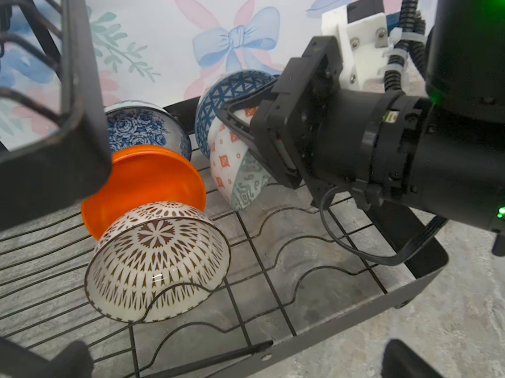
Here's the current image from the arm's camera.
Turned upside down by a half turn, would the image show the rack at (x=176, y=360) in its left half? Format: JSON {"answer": "no"}
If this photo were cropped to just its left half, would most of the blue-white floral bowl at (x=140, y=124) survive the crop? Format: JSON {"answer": "yes"}
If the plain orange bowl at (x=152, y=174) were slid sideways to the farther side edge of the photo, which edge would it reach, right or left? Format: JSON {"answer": "right"}
